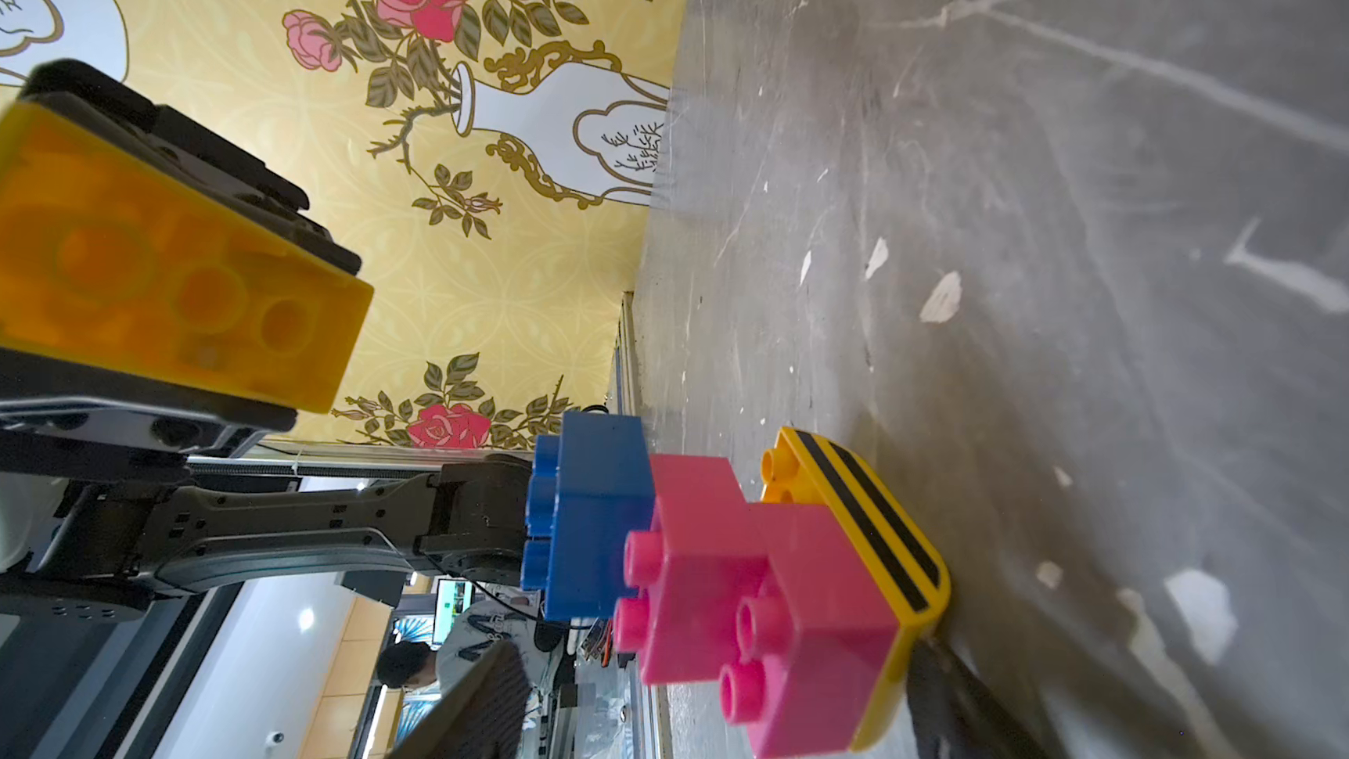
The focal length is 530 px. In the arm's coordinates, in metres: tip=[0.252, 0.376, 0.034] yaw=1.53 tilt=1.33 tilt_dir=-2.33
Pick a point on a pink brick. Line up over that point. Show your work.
Pink brick: pixel (753, 605)
Going straight down, the gripper lands at: (711, 671)
Error right in the picture: about 0.020 m
Error up in the picture: about 0.014 m
Picture right, in the arm's axes = (cos(yaw), sin(yaw)) = (cos(1.53), sin(1.53)) = (0.041, 0.999)
Picture up, in the arm's axes = (-sin(yaw), cos(yaw)) = (-0.999, 0.041)
Move = error right * picture right + error up * picture up = 0.020 * (0.041, 0.999) + 0.014 * (-0.999, 0.041) = (-0.013, 0.021) m
New position = tip + move = (0.252, 0.376) + (-0.013, 0.021) = (0.239, 0.397) m
Distance to move = sqrt((-0.013)^2 + 0.021^2) = 0.025 m
Lined up already (within 0.02 m)? 0.025 >= 0.02, so no
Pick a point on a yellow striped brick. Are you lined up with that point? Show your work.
Yellow striped brick: pixel (875, 539)
Going straight down, the gripper lands at: (711, 671)
Error right in the picture: about 0.018 m
Error up in the picture: about 0.022 m
Picture right, in the arm's axes = (cos(yaw), sin(yaw)) = (cos(1.53), sin(1.53)) = (0.041, 0.999)
Picture up, in the arm's axes = (-sin(yaw), cos(yaw)) = (-0.999, 0.041)
Move = error right * picture right + error up * picture up = 0.018 * (0.041, 0.999) + 0.022 * (-0.999, 0.041) = (-0.021, 0.019) m
New position = tip + move = (0.252, 0.376) + (-0.021, 0.019) = (0.231, 0.395) m
Distance to move = sqrt((-0.021)^2 + 0.019^2) = 0.028 m
Lined up (within 0.02 m)? 0.028 >= 0.02, so no
